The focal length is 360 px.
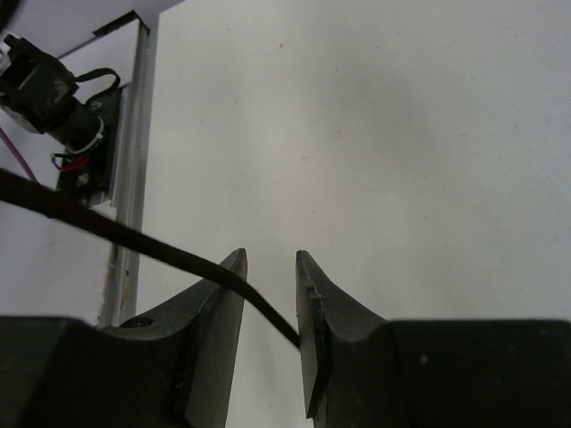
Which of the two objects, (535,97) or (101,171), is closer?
(535,97)

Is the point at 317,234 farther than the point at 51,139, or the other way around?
the point at 51,139

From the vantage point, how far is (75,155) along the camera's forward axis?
0.506 m

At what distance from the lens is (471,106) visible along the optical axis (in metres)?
0.331

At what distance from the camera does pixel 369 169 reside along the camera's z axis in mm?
338

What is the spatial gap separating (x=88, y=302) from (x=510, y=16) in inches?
21.37

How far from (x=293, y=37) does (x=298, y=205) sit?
26.5 cm

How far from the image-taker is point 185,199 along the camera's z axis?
16.05 inches

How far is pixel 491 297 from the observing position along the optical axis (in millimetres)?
251

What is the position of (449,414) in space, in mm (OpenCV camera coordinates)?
(13, 16, 28)

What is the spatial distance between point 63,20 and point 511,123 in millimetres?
779

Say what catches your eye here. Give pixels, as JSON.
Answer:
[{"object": "thin black cord", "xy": [132, 237]}]

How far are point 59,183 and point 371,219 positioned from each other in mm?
453

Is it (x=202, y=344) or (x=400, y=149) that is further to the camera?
(x=400, y=149)

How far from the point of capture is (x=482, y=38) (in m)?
0.364

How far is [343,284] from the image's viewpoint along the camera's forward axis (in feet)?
0.965

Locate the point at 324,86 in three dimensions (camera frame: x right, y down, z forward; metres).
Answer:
(0.046, -0.149, 0.413)

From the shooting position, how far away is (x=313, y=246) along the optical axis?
12.66 inches
